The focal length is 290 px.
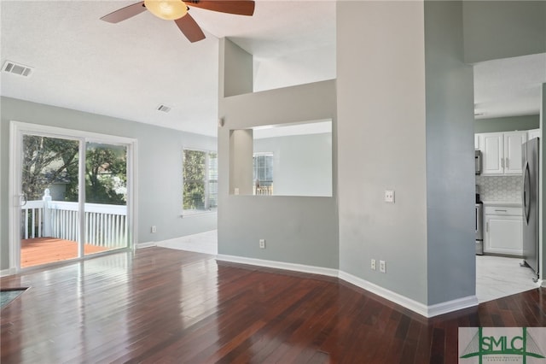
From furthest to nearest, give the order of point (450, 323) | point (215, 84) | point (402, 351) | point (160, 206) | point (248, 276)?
point (160, 206)
point (215, 84)
point (248, 276)
point (450, 323)
point (402, 351)

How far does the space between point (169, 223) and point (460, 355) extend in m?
5.88

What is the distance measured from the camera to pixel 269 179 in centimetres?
860

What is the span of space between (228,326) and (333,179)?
2.27m

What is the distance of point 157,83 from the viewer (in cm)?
488

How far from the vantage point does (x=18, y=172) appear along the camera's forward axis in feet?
13.9

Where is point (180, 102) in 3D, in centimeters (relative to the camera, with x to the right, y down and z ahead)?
(-178, -154, 560)

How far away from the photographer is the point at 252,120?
4.48m

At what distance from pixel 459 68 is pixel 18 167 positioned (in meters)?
5.80

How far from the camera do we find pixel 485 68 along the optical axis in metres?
3.12

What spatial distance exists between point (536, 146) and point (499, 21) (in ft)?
5.94

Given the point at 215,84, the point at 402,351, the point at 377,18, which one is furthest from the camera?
the point at 215,84

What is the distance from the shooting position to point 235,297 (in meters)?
3.17

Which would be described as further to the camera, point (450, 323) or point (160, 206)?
point (160, 206)

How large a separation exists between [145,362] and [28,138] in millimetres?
4111

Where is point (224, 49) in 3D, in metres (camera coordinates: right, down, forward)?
(-0.77, -2.10, 4.62)

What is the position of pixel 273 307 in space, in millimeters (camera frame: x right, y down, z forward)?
(4, 1259, 2928)

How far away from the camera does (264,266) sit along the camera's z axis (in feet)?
14.3

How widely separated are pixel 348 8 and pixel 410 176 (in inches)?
89.2

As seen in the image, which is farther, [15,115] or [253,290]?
[15,115]

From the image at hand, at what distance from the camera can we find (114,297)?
322 centimetres

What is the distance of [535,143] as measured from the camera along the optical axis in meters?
3.74

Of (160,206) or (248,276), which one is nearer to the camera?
(248,276)
